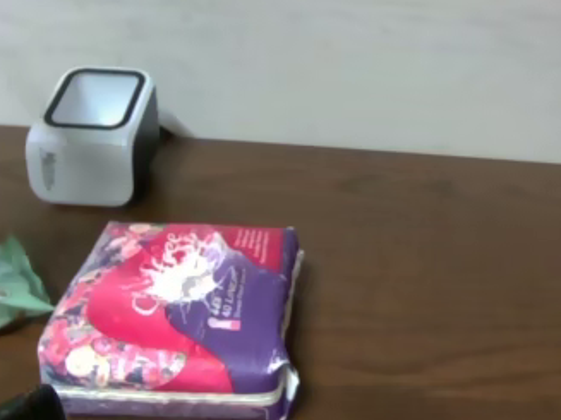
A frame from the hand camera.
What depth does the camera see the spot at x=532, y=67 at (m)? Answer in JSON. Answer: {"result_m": 0.538}
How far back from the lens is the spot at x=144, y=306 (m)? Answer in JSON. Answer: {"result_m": 0.287}
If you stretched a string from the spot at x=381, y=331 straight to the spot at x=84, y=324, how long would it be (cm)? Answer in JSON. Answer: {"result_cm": 17.6}
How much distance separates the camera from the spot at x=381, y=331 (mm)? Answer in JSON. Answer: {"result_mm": 350}
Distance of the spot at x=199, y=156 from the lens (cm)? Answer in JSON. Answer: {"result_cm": 58.3}
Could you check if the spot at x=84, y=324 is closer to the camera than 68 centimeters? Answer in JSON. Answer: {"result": true}
